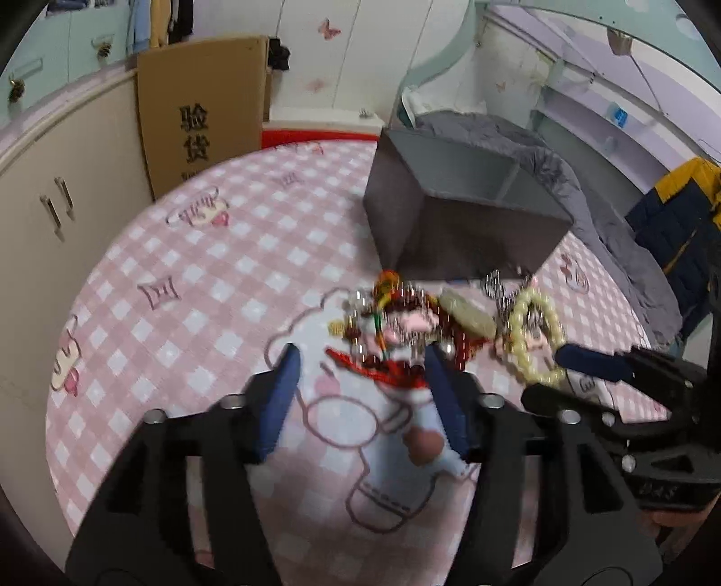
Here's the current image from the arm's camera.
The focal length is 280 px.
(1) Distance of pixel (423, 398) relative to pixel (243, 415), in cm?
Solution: 9.1 centimetres
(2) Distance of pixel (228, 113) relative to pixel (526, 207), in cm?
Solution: 90.8 centimetres
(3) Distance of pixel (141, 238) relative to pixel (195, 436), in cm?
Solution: 16.3 centimetres
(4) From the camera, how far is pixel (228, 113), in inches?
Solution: 28.3 inches
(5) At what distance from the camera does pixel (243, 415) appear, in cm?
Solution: 6.9 centimetres
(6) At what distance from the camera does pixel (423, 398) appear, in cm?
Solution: 12.9 centimetres
